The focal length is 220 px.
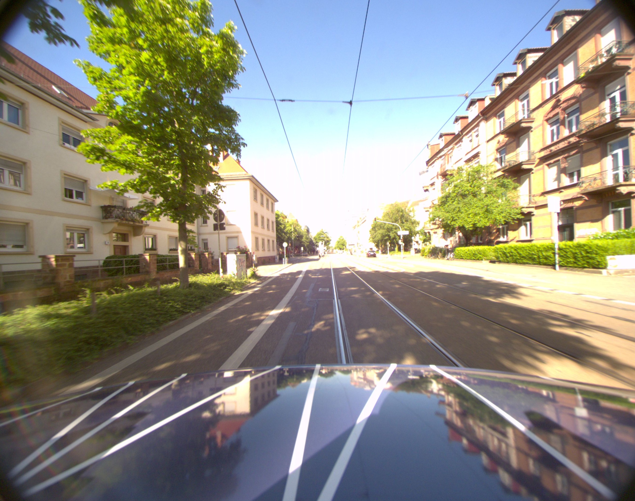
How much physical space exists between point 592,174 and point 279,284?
21.2 metres

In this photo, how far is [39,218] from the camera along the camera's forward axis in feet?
37.3

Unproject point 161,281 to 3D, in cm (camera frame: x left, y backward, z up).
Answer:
(809, -1149, -149)

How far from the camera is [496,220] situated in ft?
57.3

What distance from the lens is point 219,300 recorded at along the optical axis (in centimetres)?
798

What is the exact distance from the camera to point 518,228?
2037cm

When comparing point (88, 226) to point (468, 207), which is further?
point (468, 207)

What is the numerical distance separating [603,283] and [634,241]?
556 centimetres

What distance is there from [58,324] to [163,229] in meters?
18.8

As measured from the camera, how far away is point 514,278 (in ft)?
37.6

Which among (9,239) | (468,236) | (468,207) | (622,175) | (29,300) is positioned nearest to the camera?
(29,300)

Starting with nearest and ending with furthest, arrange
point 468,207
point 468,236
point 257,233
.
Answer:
point 468,207 < point 468,236 < point 257,233

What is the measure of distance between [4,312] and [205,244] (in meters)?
20.6

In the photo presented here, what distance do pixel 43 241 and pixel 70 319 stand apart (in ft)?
40.4

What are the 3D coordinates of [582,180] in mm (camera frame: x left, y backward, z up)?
(-17933, -15173, 4949)

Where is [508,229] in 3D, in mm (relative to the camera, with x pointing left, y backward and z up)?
(-18258, -21395, 2245)

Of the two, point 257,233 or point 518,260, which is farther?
point 257,233

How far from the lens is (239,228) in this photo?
25144 mm

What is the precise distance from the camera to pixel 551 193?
17.2m

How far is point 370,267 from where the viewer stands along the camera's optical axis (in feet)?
69.9

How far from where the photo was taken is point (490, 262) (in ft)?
57.7

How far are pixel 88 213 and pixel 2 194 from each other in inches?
141

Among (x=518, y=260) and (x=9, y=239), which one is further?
(x=518, y=260)
